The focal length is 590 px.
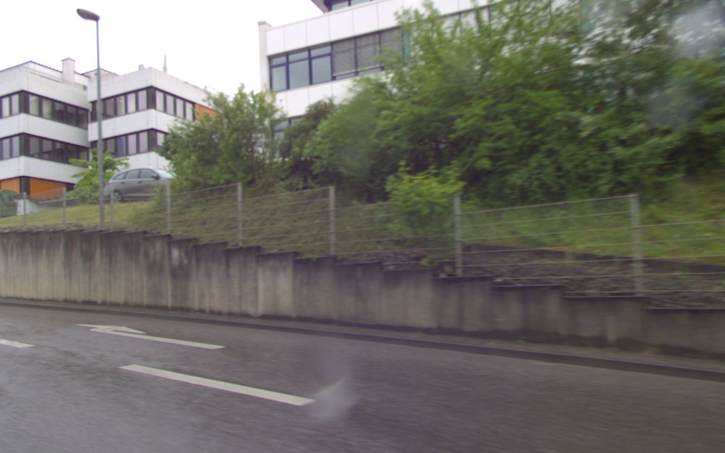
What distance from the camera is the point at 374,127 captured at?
1289 centimetres

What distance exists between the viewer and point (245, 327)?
11.2 m

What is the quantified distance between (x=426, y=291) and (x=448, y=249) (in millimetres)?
780

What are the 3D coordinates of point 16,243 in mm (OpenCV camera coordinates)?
(-11019, 512, 17959)

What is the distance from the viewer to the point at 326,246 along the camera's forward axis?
37.4 feet

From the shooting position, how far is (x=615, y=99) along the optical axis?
11.9 meters

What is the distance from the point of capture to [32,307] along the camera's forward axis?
630 inches

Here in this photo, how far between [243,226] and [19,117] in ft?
125

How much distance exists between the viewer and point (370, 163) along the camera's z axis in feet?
41.9

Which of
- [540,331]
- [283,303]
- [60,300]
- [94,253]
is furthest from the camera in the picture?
[60,300]

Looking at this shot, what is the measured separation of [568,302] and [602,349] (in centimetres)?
70

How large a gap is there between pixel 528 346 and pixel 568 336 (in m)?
0.52

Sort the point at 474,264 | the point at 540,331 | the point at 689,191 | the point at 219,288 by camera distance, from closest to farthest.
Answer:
the point at 540,331, the point at 474,264, the point at 689,191, the point at 219,288

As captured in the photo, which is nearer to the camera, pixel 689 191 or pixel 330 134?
pixel 689 191

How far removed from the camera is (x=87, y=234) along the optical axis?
51.1 feet

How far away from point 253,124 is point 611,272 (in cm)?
1079

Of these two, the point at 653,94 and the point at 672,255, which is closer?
the point at 672,255

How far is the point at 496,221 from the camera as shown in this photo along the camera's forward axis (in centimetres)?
1087

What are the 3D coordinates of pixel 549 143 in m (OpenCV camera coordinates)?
(3.59, -1.55, 11.96)

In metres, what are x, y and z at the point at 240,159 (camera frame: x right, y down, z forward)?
(-3.51, -1.87, 16.82)

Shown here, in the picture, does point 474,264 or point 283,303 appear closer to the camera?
point 474,264

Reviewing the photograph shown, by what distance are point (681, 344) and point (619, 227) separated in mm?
2835

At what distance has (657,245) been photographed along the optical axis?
9.17 m
